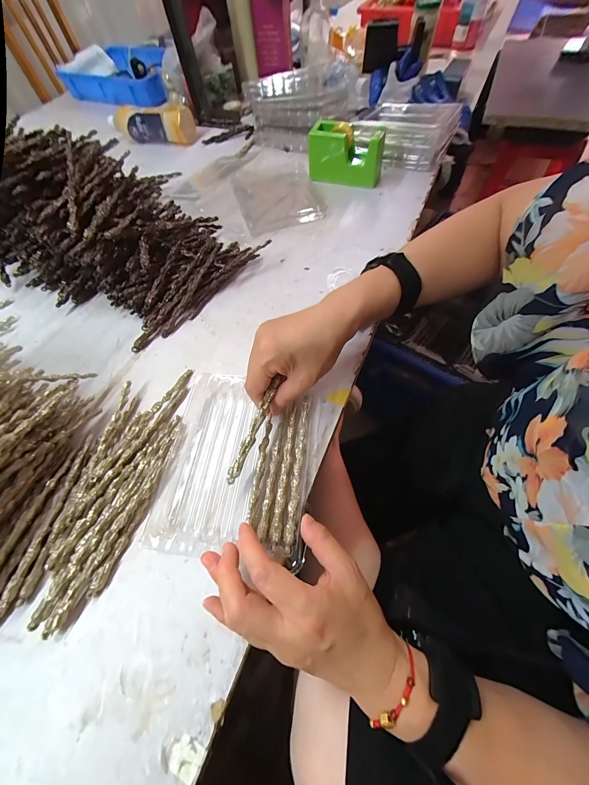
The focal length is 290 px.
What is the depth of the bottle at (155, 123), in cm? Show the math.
Endpoints: (112, 121), (196, 124)
Real size ≈ 20.0 cm
Size in the image = √((196 − 112)² + (124 − 121)²) = 84 px
Distance = focal length × real size / size in the image = 290 × 20.0 / 84 = 69.0 cm
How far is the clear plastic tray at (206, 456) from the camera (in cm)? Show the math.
Endpoints: (219, 376), (197, 556)
Real size ≈ 18.7 cm
Size in the image = √((219 − 197)² + (556 − 376)²) = 181 px
Distance = focal length × real size / size in the image = 290 × 18.7 / 181 = 30.0 cm
